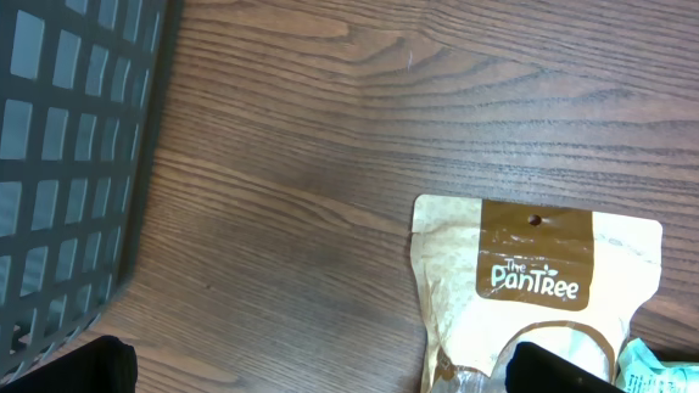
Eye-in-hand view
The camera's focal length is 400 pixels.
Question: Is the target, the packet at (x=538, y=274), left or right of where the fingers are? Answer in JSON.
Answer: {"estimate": "right"}

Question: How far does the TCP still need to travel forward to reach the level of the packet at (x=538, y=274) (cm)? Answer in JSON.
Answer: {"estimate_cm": 13.6}

